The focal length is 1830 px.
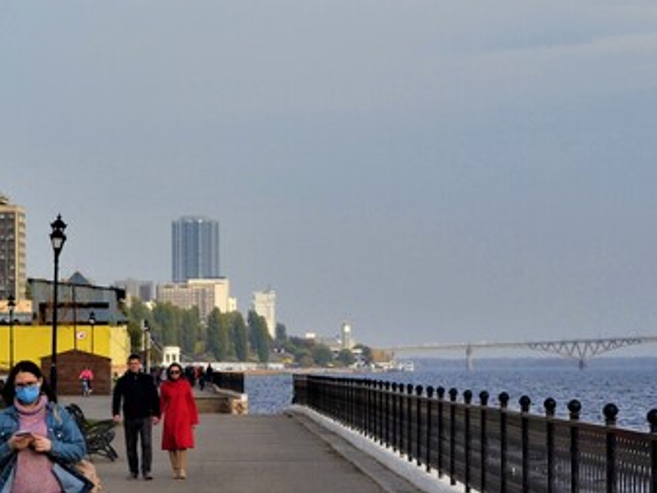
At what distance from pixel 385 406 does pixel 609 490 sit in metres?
21.5

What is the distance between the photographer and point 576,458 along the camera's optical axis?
48.8ft

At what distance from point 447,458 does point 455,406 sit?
1117mm

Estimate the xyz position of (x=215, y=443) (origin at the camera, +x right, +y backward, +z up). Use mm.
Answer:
(-2577, -41496, -4497)

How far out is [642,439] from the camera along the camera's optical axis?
41.1 ft

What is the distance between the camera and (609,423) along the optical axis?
14.4 m

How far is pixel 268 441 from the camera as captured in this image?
42.5m

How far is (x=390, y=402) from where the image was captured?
33733 millimetres

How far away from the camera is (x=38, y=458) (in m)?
11.7

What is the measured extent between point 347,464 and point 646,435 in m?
20.2

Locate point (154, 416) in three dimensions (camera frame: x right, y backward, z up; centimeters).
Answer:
(-281, -2945, -275)

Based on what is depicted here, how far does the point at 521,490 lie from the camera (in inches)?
704

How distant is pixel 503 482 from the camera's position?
62.5ft

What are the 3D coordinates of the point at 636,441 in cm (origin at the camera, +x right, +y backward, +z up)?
(211, -1270, -134)

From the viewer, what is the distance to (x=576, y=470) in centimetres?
1485
